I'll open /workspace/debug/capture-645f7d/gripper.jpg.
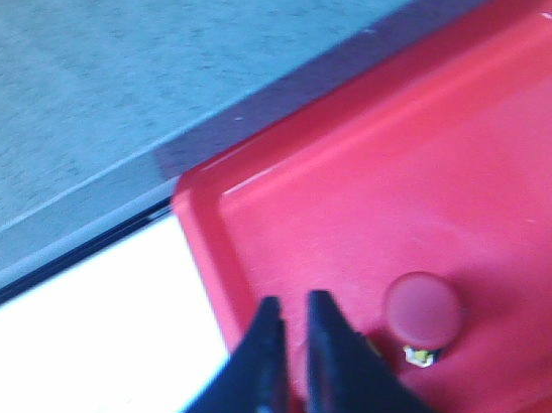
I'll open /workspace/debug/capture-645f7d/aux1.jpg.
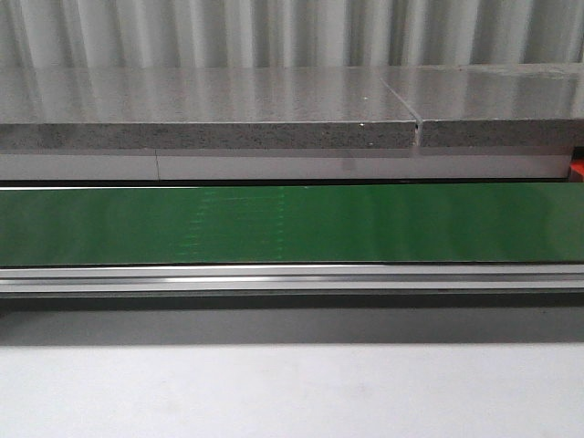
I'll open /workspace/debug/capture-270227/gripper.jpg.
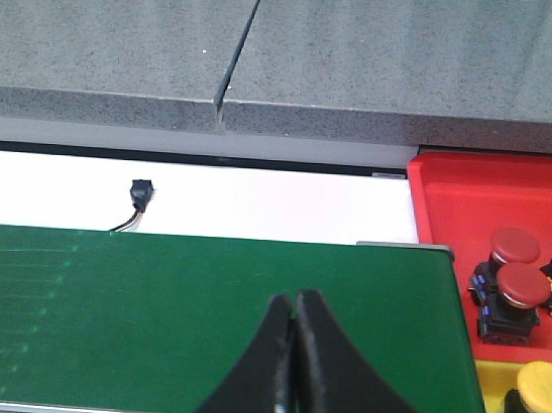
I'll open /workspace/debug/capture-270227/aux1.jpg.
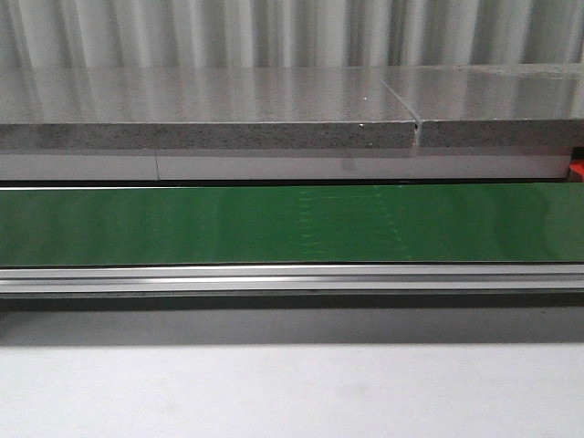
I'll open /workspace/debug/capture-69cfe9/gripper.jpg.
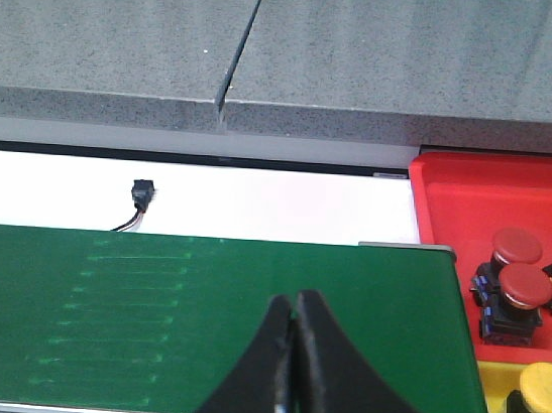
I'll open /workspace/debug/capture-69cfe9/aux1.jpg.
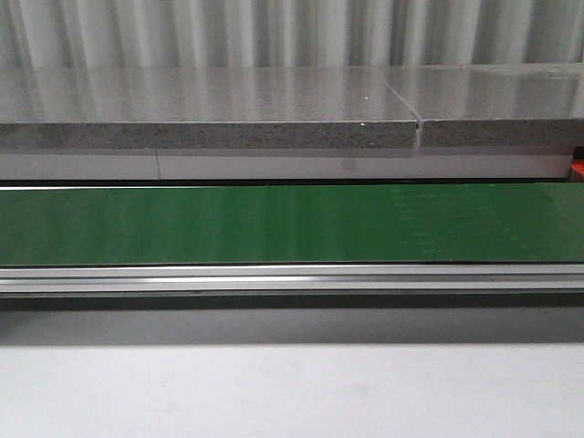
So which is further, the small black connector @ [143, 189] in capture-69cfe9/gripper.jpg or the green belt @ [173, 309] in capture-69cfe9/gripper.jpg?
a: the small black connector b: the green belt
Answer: a
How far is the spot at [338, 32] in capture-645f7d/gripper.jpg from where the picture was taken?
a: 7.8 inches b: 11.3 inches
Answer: b
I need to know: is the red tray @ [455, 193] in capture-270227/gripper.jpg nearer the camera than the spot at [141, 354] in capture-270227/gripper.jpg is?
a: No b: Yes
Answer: a
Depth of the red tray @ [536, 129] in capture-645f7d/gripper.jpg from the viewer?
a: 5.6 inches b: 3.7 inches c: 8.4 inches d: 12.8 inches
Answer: d
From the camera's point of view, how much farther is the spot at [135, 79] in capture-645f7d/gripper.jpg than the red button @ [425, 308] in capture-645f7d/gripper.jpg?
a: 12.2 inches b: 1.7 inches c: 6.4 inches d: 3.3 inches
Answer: d
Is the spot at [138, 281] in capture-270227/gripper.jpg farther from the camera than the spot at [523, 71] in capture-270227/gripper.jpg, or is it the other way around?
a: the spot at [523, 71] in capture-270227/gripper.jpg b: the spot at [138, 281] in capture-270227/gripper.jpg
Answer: a
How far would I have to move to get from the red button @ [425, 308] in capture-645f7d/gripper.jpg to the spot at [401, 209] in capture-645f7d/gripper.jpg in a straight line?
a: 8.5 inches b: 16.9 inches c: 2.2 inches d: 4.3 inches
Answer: d
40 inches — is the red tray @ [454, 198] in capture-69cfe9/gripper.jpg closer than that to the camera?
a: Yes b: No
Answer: a
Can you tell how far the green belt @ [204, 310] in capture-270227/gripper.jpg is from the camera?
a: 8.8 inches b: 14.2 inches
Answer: b
